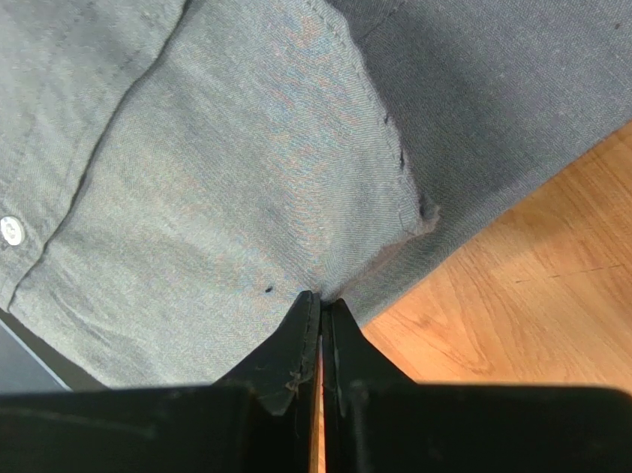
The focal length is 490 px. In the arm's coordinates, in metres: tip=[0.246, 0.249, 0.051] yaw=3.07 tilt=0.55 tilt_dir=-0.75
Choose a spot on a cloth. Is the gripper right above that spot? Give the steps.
Cloth: at (190, 150)
Where the gripper would land: (370, 245)
Error right in the image ≈ -0.057 m
Error up in the image ≈ 0.037 m
Image right, in the arm's axes = (cos(yaw), sin(yaw)) = (cos(3.07), sin(3.07)) = (-0.997, 0.072)
Image up, in the arm's axes = (-sin(yaw), cos(yaw)) = (-0.072, -0.997)
Move = error right × image right + error up × image up = -0.057 × (-0.997, 0.072) + 0.037 × (-0.072, -0.997) = (0.054, -0.041) m
Target = tip + move = (0.246, 0.249) + (0.054, -0.041) = (0.300, 0.208) m
Length of the move = √(0.054² + (-0.041)²) = 0.068 m
Lined up (within 0.02 m)? 0.068 ≥ 0.02, so no
